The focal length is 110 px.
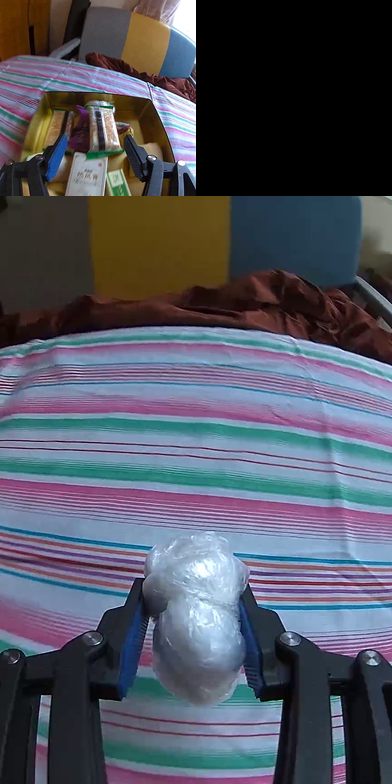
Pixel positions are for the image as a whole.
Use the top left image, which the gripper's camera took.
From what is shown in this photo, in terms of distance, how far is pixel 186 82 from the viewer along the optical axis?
1.824ft

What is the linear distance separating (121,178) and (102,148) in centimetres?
6.1

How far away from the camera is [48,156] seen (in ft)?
0.23

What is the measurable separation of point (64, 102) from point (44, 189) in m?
0.24

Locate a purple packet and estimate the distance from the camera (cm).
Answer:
(80, 133), 18.6 cm

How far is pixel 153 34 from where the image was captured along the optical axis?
0.72 m

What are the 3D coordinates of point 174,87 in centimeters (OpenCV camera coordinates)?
(38.8, -6.2, 45.3)

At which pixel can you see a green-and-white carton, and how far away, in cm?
[118,186], 12.3 cm

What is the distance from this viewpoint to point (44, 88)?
317 mm

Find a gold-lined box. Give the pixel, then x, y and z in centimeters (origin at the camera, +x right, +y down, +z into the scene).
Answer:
(157, 117), at (14.3, 4.5, 22.7)

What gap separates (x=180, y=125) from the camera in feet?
0.96

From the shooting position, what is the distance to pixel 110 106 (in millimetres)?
230

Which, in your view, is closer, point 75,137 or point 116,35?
point 75,137

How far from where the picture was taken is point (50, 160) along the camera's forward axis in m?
0.07

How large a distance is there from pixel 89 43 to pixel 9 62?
65.6 cm

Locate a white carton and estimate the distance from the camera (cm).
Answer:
(86,183), 11.0 cm

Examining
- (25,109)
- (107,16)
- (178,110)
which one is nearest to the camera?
(25,109)

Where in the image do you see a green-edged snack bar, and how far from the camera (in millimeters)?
(104, 128), 177 millimeters

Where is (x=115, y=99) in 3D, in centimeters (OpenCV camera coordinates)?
(4.5, 0.4, 27.0)

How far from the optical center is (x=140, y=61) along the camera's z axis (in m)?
0.86

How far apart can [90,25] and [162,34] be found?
0.63 m

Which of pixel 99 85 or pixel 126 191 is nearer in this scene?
pixel 126 191
